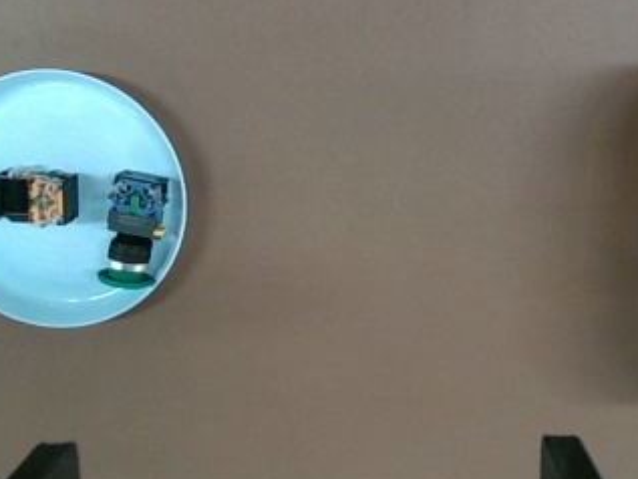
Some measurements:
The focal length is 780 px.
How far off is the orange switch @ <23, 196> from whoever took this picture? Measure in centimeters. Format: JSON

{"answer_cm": 53.9}

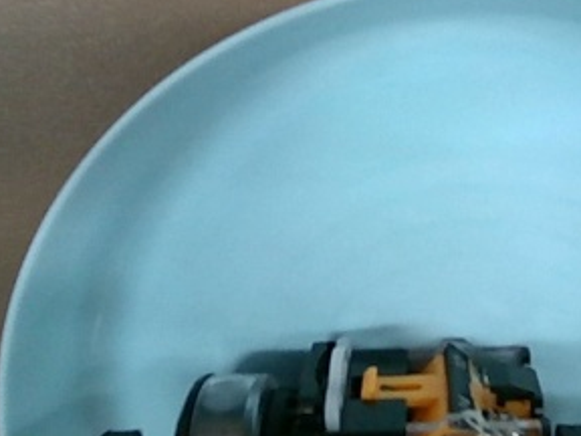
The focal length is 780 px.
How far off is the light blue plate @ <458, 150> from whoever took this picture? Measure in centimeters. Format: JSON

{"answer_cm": 14.4}

